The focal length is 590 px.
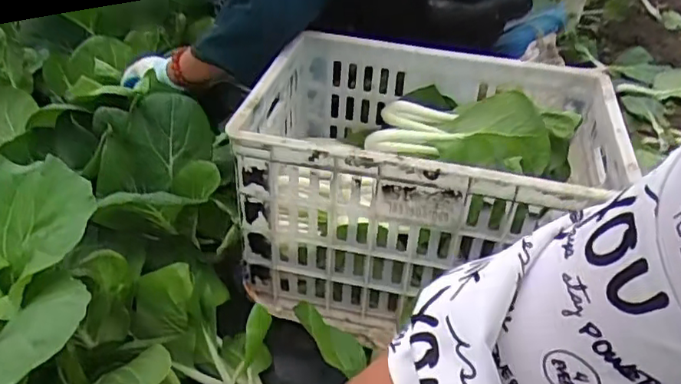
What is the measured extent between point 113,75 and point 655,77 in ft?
4.830

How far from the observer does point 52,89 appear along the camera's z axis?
1.369 m

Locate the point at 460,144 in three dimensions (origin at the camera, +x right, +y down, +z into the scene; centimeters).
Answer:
(17.5, -6.9, 85.6)

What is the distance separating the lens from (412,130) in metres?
0.941

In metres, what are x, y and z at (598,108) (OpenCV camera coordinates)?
(0.389, -0.126, 0.885)

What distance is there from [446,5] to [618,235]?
2.563 feet

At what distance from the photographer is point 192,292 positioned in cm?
71.8

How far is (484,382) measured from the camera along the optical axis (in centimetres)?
25.6

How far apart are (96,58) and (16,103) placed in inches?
9.06

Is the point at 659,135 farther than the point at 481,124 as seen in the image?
Yes

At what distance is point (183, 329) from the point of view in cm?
73.9

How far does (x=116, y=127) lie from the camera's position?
0.858 m

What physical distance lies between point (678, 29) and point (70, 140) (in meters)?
2.095

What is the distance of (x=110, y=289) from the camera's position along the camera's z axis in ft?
2.077

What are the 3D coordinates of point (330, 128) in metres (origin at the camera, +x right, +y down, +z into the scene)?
(-0.020, -0.122, 1.127)

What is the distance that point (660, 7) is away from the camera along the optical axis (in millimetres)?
2332

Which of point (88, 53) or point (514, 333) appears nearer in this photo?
point (514, 333)

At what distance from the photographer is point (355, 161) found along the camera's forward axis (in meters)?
0.714

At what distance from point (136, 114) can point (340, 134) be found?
389mm

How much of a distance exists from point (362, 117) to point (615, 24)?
4.769 ft

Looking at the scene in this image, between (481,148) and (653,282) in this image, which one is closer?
(653,282)

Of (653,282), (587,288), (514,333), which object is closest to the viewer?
(653,282)

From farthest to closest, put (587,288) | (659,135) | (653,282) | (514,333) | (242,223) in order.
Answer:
(659,135), (242,223), (514,333), (587,288), (653,282)
